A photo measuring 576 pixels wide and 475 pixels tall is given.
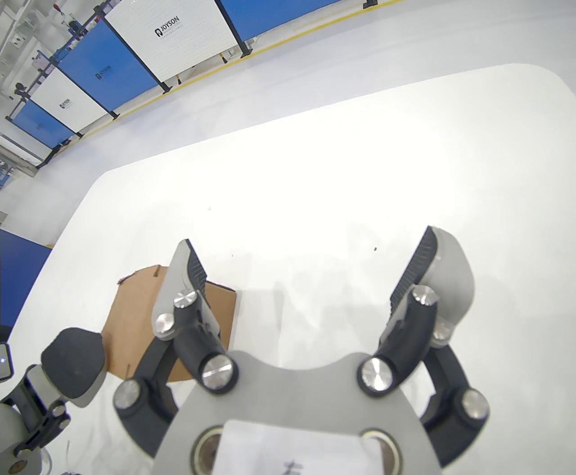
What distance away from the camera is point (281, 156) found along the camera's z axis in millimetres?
336

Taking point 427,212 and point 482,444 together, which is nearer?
point 482,444

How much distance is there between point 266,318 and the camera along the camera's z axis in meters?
0.22

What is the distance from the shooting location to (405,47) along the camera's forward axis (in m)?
1.55

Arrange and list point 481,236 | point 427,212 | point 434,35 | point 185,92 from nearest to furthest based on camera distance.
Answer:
point 481,236 → point 427,212 → point 434,35 → point 185,92

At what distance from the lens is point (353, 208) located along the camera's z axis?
0.25 metres

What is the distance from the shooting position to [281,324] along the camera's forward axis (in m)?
0.21

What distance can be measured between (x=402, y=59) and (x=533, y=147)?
5.894ft

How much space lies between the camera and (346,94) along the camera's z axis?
1537mm

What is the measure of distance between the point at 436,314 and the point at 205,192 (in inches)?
14.40

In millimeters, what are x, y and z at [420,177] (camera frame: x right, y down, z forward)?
(136, -57, 234)

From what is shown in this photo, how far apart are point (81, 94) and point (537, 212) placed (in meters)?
5.55

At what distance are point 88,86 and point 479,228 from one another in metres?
5.32

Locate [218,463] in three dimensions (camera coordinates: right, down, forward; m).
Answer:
(-0.017, 0.050, 0.043)

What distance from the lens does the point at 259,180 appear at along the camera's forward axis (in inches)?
12.92

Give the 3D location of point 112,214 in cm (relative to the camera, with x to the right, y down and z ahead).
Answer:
(-40.7, -3.4, 45.7)

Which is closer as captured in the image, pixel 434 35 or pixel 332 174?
pixel 332 174

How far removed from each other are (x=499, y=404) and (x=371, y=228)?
0.16 m

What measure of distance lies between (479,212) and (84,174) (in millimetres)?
4313

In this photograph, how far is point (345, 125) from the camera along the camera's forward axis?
31.8 centimetres

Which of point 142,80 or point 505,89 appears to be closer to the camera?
point 505,89

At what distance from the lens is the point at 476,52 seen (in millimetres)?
1263

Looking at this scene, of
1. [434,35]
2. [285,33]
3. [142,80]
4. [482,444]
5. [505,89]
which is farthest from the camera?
[142,80]
